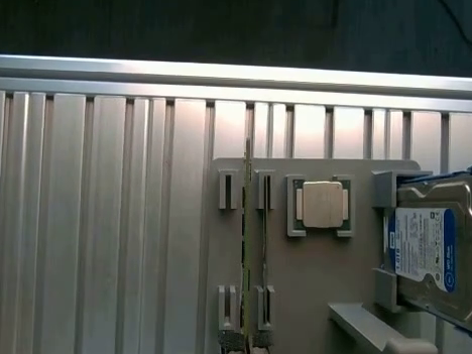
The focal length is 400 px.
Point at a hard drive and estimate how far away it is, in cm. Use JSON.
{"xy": [453, 247], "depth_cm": 27.3}
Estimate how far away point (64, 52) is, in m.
1.23
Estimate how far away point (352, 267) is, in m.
0.39
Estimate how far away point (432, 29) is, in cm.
129.1
